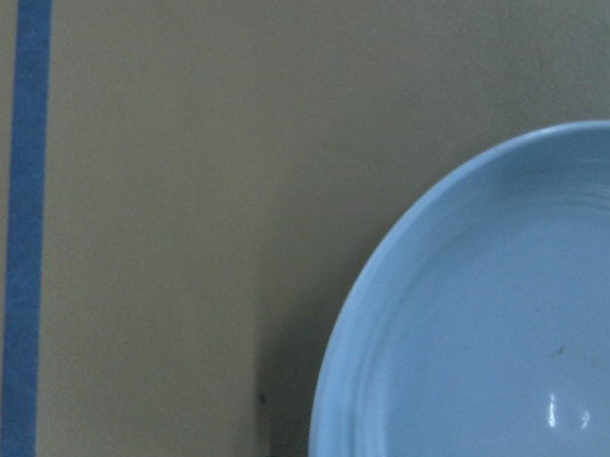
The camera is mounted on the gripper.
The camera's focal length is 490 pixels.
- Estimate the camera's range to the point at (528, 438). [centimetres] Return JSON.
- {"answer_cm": 16.6}
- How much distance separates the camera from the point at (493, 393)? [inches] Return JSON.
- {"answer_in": 6.5}
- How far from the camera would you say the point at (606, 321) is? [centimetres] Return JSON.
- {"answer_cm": 17.1}
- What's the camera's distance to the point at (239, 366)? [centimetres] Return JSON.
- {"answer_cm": 16.0}
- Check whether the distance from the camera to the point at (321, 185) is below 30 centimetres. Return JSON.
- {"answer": true}
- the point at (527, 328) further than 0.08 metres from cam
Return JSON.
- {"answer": true}
